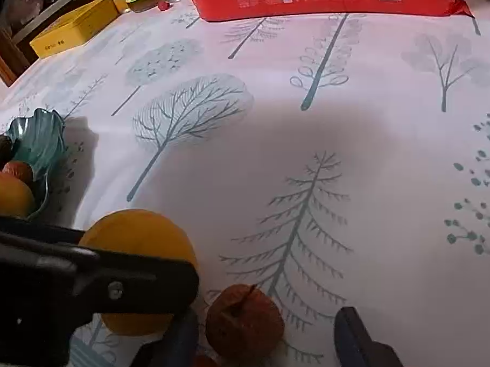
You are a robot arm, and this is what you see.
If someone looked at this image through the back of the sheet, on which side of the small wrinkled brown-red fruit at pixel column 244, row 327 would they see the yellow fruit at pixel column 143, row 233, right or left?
Right.

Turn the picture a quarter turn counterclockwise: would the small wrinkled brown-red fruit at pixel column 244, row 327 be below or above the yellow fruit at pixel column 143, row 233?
Above.

